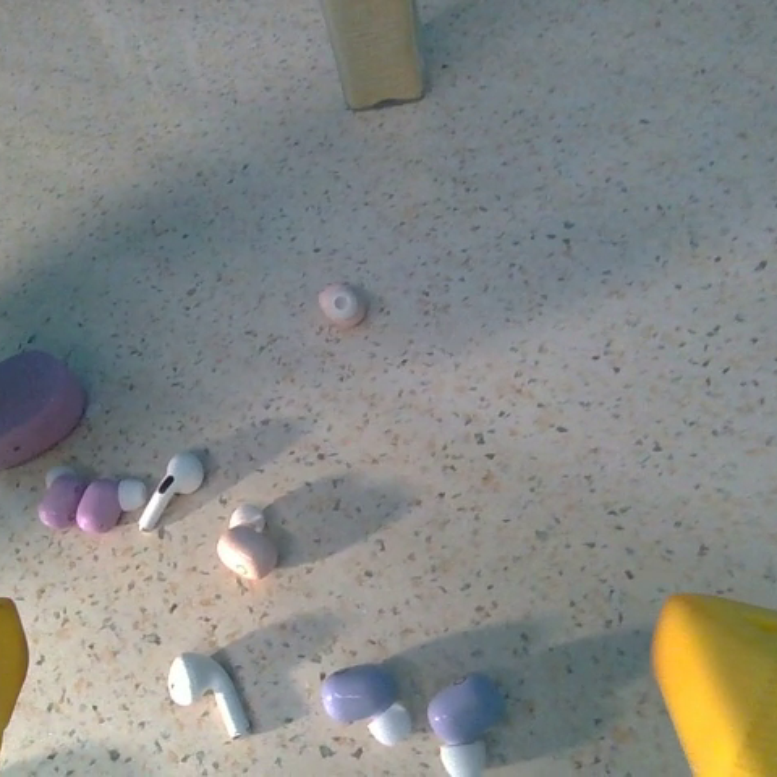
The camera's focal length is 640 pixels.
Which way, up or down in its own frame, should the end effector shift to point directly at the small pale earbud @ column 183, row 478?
down
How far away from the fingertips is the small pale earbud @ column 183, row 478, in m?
0.156 metres
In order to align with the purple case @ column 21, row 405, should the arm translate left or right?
left
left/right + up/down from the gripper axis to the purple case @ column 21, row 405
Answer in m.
0.128 metres left, then 0.047 metres down
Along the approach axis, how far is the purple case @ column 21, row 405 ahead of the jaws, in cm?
16.2 centimetres
